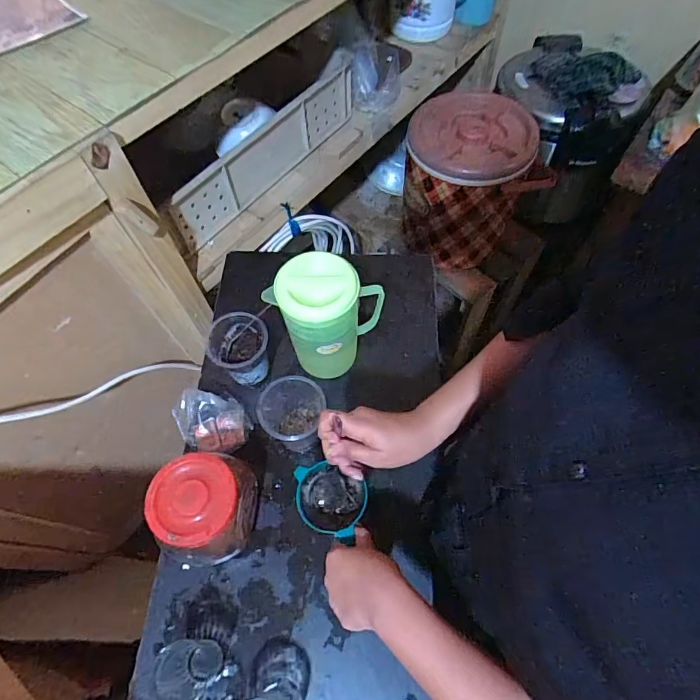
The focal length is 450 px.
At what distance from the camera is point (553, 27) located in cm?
146.9

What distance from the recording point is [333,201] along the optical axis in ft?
5.242

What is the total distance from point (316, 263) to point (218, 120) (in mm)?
583

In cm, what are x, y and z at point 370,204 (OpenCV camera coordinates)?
(7.2, -51.5, 159.0)

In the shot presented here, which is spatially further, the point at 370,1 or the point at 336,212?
the point at 336,212

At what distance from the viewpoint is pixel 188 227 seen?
862 millimetres

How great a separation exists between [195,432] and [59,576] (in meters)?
0.622

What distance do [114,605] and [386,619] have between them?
750 mm

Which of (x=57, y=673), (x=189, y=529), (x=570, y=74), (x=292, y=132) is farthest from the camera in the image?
(x=570, y=74)

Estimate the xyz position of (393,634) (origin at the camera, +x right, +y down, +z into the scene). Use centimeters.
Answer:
(4.0, 26.0, 40.8)

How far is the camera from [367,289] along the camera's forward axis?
0.617 meters

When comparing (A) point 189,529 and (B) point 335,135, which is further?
(B) point 335,135

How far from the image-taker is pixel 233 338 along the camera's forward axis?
66.0 cm

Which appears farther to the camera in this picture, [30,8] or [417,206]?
[417,206]

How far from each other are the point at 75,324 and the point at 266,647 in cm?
57.8

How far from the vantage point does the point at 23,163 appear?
0.557 m

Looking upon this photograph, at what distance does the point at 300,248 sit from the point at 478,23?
2.577ft

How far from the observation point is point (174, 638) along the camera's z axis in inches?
22.22

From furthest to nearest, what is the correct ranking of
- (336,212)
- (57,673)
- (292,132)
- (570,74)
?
(336,212)
(570,74)
(292,132)
(57,673)

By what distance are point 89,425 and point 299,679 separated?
2.016 feet

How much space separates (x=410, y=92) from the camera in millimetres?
1119

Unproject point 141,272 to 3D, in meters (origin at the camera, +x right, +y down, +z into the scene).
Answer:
(-0.370, -0.137, 0.793)

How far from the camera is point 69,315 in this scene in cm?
73.3
